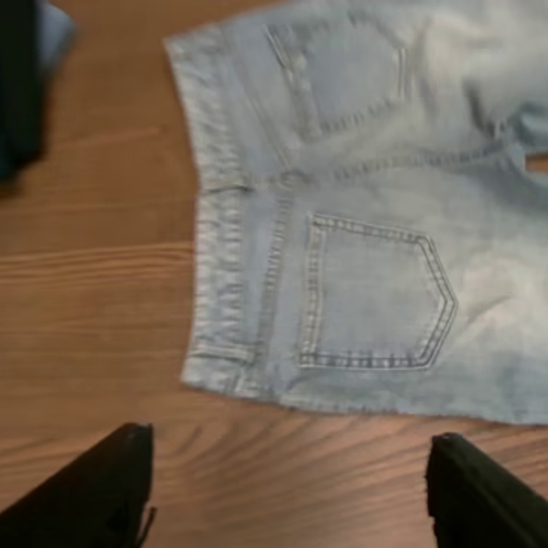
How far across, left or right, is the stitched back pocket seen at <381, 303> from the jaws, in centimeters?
right by 7.5 centimeters
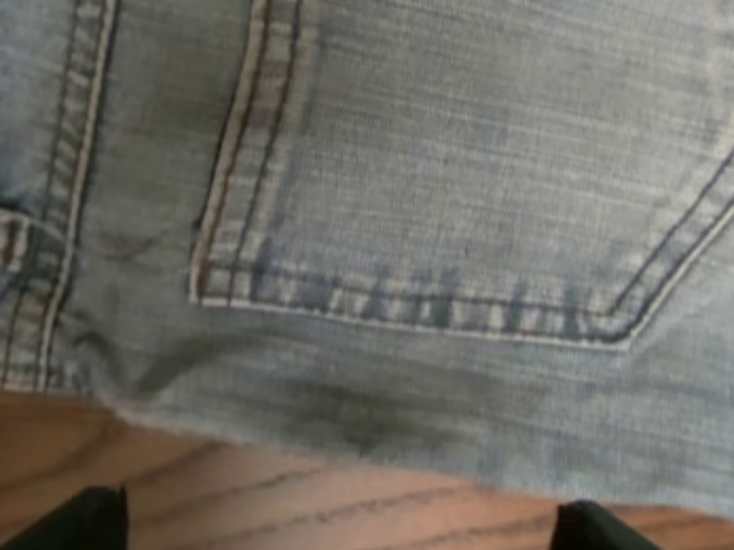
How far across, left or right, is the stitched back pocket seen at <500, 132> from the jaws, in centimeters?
right by 3.8 centimeters
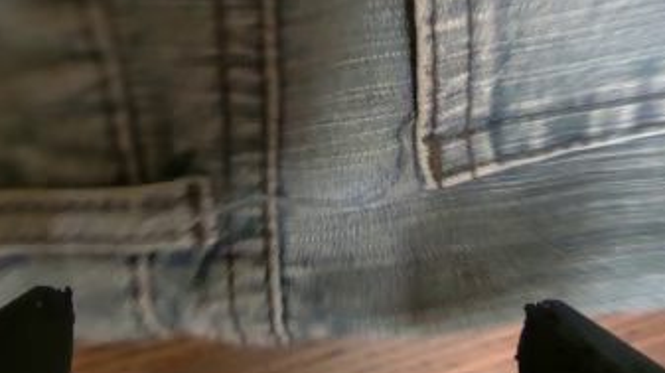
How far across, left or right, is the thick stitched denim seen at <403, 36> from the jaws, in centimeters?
right by 1.8 centimeters
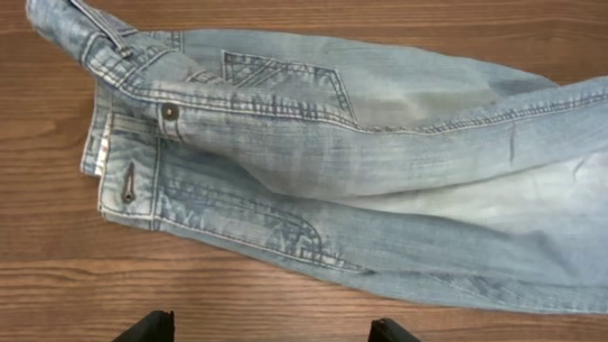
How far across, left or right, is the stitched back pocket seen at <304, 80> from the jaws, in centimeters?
right by 2.7 centimeters
